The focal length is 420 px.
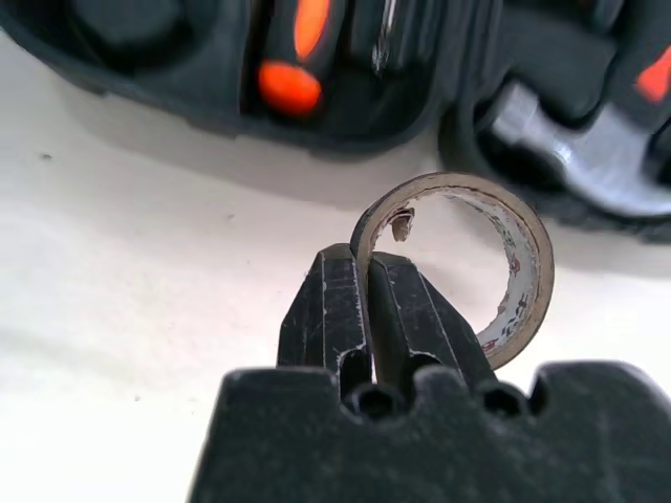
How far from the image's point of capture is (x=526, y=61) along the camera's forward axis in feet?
0.48

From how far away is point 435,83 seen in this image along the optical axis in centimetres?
13.5

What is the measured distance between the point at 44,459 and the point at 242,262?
0.09 m

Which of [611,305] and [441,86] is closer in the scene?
[441,86]

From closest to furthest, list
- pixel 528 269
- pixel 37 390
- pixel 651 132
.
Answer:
pixel 528 269 < pixel 37 390 < pixel 651 132

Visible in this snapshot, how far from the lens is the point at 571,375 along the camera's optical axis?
6.2cm

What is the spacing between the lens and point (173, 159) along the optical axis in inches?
5.70

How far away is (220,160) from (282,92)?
34 millimetres

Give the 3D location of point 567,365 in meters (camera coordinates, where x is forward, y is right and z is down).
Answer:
(0.064, 0.038, 0.019)

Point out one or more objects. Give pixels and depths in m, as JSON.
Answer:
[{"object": "dark tape roll", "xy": [529, 284], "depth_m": 0.104}]

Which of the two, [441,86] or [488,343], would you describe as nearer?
[488,343]

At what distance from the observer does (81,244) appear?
0.14 metres

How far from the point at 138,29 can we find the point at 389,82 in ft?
0.27

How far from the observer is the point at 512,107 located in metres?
0.15

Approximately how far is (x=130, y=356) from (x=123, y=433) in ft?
0.08

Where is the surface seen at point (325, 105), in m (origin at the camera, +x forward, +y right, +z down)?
(0.143, -0.001, -0.050)

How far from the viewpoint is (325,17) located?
0.14 metres

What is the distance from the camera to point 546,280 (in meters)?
0.10
